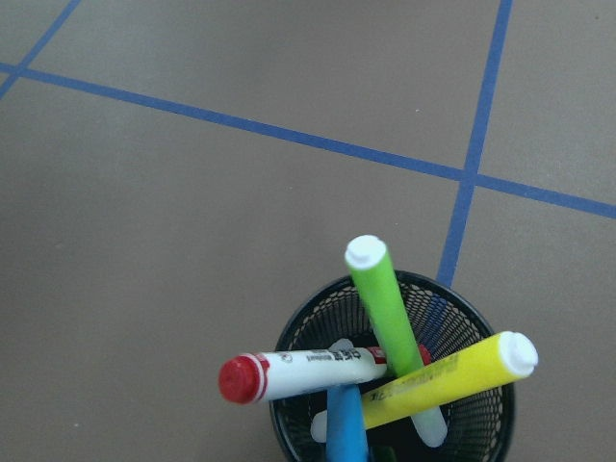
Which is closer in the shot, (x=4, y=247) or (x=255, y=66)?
(x=4, y=247)

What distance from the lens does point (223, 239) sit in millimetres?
307

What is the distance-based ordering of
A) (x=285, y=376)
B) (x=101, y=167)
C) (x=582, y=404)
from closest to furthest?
(x=285, y=376), (x=582, y=404), (x=101, y=167)

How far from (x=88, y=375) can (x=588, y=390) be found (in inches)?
11.53

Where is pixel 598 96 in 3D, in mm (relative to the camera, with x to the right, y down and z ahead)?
(218, -100, 332)

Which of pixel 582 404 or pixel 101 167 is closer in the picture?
pixel 582 404

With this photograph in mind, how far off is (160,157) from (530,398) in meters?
0.298

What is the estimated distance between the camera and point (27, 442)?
0.851ft

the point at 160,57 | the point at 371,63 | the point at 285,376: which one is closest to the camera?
the point at 285,376

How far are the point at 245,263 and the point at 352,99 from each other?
15.7cm

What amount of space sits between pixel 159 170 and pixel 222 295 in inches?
4.57

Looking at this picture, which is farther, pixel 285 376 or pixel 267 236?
pixel 267 236

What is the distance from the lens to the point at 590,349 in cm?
25.5

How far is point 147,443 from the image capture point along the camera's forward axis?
25.4cm

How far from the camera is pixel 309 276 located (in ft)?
0.950

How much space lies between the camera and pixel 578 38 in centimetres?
35.9

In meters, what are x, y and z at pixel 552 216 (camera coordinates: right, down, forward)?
(0.162, -0.009, 0.293)

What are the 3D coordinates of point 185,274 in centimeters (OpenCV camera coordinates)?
(-8.2, 3.0, 29.8)

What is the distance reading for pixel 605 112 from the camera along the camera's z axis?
326 millimetres

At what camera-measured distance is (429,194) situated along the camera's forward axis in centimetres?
30.8

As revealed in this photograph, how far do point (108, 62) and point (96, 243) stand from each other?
181 mm

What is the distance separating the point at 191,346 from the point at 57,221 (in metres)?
0.144

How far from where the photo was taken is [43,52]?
40.9cm
